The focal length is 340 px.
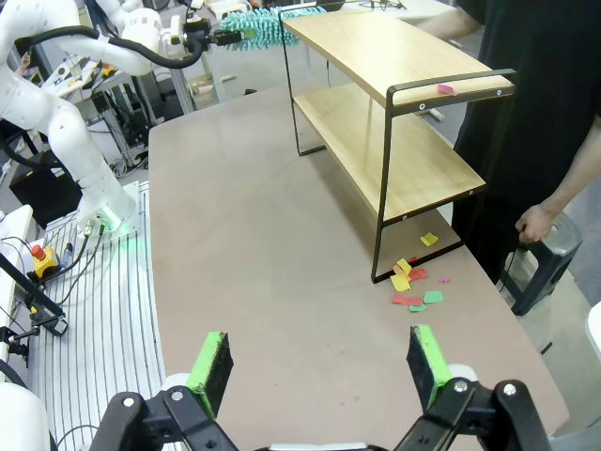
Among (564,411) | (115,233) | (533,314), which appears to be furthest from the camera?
(533,314)

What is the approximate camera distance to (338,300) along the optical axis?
1.875 ft

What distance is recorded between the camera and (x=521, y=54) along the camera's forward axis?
472 mm

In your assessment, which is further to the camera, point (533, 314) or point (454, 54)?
point (533, 314)

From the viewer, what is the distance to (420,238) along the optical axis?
24.88 inches

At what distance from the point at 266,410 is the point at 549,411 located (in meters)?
0.46

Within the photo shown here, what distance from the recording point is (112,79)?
6.008ft

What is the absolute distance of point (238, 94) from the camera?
2753 mm

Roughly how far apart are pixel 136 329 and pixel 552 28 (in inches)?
42.28

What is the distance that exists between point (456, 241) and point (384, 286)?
17.9 cm

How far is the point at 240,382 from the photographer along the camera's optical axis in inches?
19.57

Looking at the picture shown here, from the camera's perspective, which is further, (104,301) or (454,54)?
(104,301)

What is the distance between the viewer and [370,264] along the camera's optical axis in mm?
608

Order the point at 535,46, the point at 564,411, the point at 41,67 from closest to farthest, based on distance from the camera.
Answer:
the point at 564,411 < the point at 535,46 < the point at 41,67

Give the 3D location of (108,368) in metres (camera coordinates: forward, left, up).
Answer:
(0.665, 0.448, -0.319)

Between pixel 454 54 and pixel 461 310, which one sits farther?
pixel 461 310

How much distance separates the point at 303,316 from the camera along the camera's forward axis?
0.56m

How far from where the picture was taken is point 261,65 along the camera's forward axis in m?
3.09

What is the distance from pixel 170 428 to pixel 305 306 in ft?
1.61

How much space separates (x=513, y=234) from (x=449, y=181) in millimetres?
454

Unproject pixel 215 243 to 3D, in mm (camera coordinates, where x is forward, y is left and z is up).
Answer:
(683, 172, -22)

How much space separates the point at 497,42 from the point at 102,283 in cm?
111.3

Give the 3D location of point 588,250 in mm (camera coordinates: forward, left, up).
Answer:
(1374, -1592, -96)
